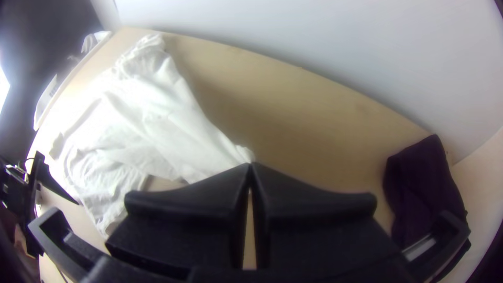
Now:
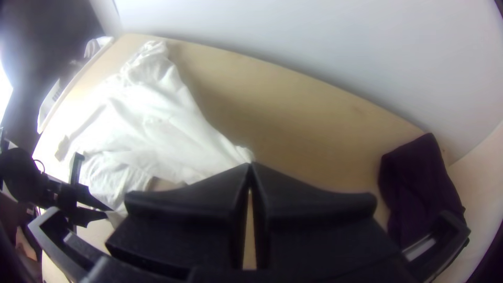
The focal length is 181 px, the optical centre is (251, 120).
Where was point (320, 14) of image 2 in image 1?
[324, 8]
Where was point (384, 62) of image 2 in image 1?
[389, 59]
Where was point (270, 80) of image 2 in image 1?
[271, 76]
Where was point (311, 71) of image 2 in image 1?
[313, 67]
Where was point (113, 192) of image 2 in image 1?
[106, 191]
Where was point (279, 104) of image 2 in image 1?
[280, 101]
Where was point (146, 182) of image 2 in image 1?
[142, 181]
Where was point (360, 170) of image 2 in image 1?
[364, 171]
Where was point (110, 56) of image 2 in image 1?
[107, 51]
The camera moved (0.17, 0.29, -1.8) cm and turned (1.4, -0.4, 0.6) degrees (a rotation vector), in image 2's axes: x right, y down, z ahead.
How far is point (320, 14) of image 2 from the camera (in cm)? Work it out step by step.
Same point in image 1: (324, 8)
Lens distortion: too large to triangulate
Depth ≈ 33.6 cm
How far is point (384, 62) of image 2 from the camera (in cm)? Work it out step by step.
Same point in image 1: (389, 59)
Lens distortion: too large to triangulate
Depth ≈ 33.3 cm
